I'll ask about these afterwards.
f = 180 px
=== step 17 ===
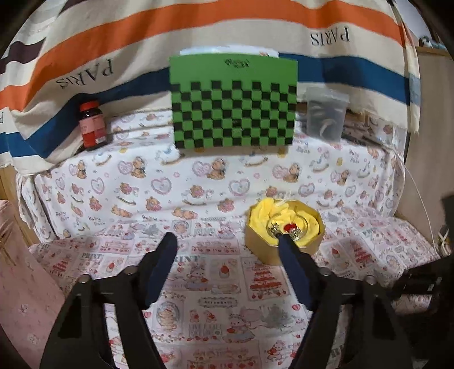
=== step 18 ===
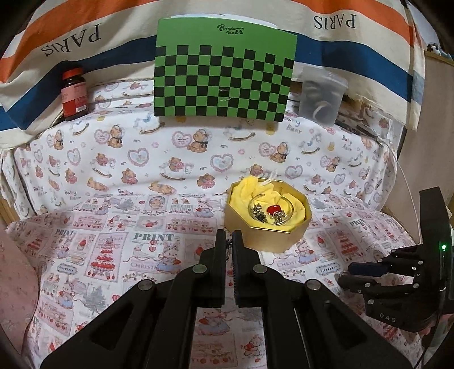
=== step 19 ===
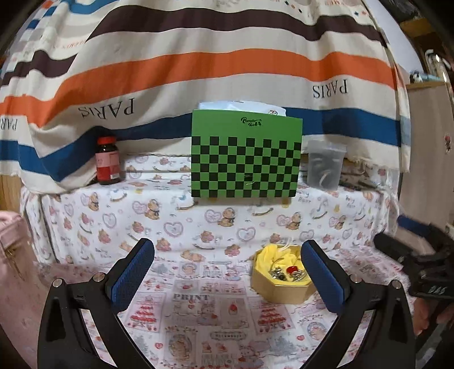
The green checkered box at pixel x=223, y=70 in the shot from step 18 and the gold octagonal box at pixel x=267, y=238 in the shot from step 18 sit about 0.205 m from each other.
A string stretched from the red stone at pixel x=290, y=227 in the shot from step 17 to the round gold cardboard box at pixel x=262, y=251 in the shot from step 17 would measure 0.075 m.
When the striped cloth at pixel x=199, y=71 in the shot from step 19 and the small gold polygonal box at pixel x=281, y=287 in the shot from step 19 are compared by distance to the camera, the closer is the small gold polygonal box.
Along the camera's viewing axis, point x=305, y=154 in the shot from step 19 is 0.396 m out.
